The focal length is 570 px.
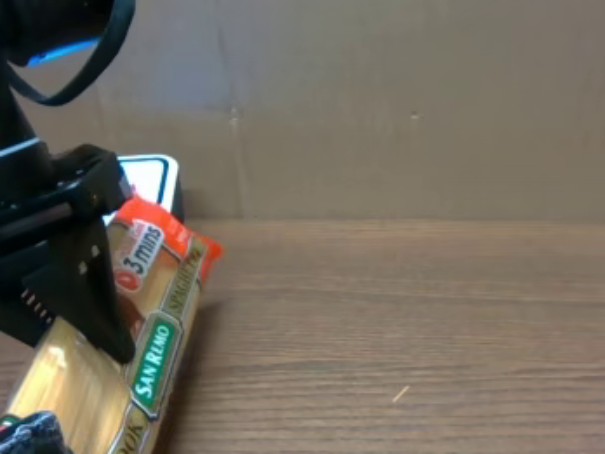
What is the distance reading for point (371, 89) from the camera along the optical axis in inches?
23.26

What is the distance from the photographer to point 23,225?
25.1cm

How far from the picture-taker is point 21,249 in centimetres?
25.4

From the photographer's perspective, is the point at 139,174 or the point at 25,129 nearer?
the point at 25,129

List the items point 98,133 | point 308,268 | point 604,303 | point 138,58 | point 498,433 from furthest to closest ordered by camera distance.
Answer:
point 98,133 > point 138,58 > point 308,268 > point 604,303 > point 498,433

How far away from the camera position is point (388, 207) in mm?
644

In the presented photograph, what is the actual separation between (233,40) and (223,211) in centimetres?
19.5

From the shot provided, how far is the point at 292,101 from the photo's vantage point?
23.96 inches

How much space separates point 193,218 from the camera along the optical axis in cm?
68.5

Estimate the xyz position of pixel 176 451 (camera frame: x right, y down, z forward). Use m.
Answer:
(-0.076, 0.136, 0.343)

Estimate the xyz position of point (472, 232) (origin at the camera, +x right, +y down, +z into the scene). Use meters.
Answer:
(0.184, 0.006, 0.602)

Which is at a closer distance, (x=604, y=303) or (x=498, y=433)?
(x=498, y=433)

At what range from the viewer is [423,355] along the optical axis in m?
0.413

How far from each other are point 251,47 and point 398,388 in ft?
1.254

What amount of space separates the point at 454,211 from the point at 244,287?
10.42 inches

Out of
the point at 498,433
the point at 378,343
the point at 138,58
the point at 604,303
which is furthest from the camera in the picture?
the point at 138,58

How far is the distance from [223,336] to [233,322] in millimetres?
20

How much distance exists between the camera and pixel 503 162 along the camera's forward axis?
0.603m

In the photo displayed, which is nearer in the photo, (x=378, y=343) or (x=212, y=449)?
(x=212, y=449)

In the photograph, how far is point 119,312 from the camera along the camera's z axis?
0.949ft

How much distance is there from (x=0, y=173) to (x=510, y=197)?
0.516 metres

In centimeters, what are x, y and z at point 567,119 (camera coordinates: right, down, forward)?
(27.7, -11.2, 57.3)

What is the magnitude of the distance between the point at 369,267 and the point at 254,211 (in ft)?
0.606
